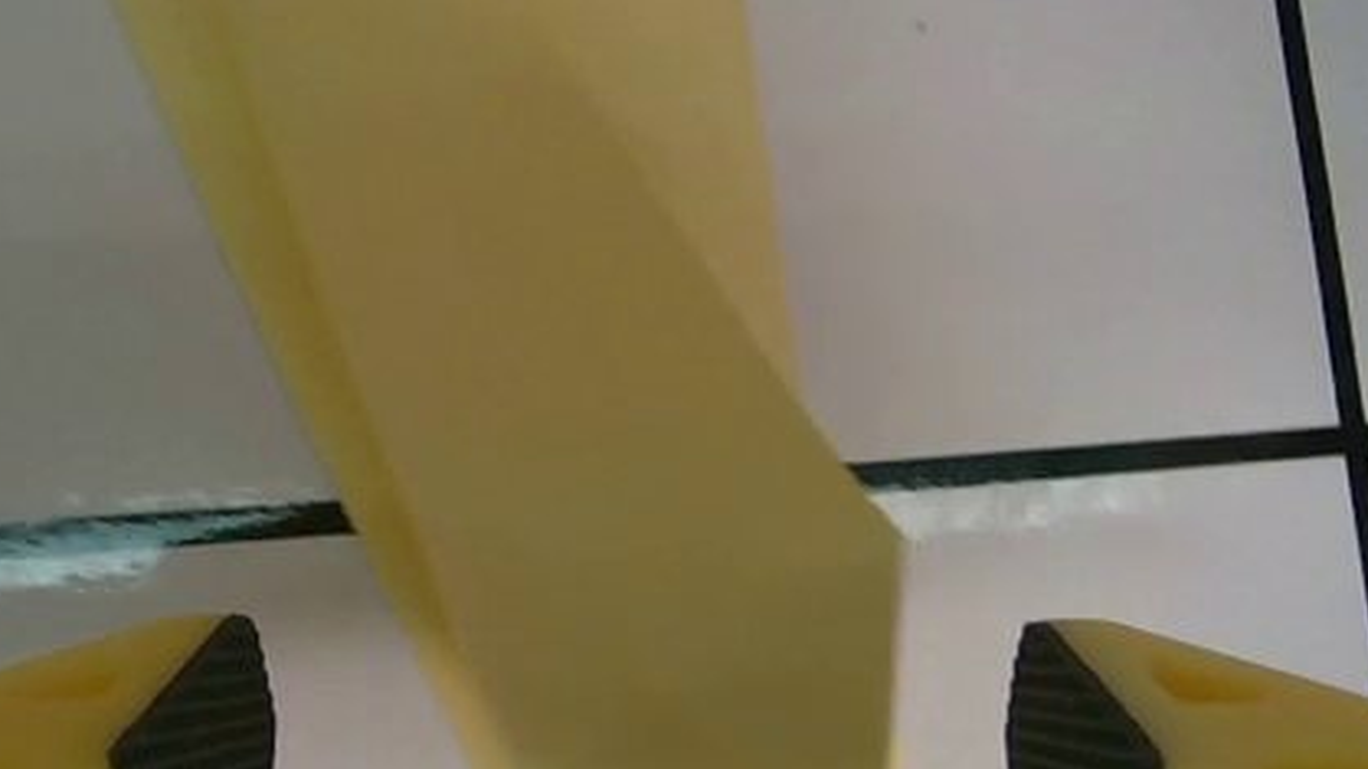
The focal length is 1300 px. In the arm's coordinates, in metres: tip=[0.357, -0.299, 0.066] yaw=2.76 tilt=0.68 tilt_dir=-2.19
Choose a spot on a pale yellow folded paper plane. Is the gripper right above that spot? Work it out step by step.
Pale yellow folded paper plane: pixel (531, 400)
Spot straight below the gripper: (546, 600)
Offset right in the image ≈ -0.003 m
Offset up in the image ≈ 0.023 m
Image right, in the arm's axes = (cos(yaw), sin(yaw)) = (cos(2.76), sin(2.76)) = (-0.928, 0.372)
Image up, in the arm's axes = (-sin(yaw), cos(yaw)) = (-0.372, -0.928)
Move = offset right * image right + offset up * image up = -0.003 * (-0.928, 0.372) + 0.023 * (-0.372, -0.928) = (-0.006, -0.022) m
Goal = tip + move = (0.357, -0.299) + (-0.006, -0.022) = (0.351, -0.321) m
Length of the move = sqrt((-0.006)^2 + (-0.022)^2) = 0.023 m
Lined up (within 0.02 m)? 0.023 >= 0.02, so no
